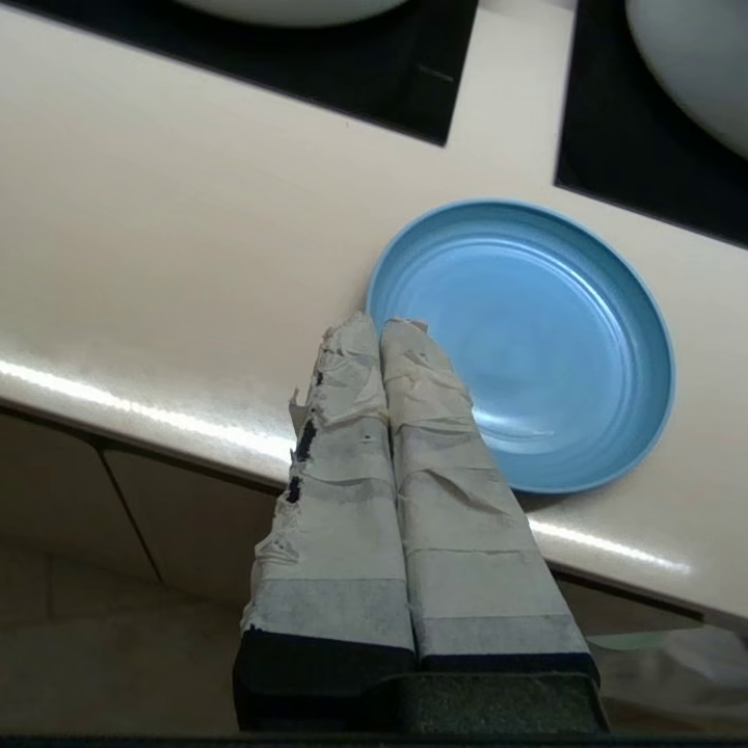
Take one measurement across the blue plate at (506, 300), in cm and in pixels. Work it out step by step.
True size: about 19.5 cm
Edges: (432, 212), (640, 459)
Size in pixels = sqrt((640 - 432)^2 + (459 - 212)^2) = 323 px
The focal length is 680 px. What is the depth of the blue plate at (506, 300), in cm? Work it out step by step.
Distance = focal length * true size / size in pixels = 680 * 19.5 / 323 = 41.1 cm
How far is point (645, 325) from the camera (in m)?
0.432
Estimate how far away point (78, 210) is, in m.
0.419
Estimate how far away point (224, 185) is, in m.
0.444
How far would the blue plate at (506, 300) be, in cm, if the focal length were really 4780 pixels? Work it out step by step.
Distance = focal length * true size / size in pixels = 4780 * 19.5 / 323 = 288.6 cm
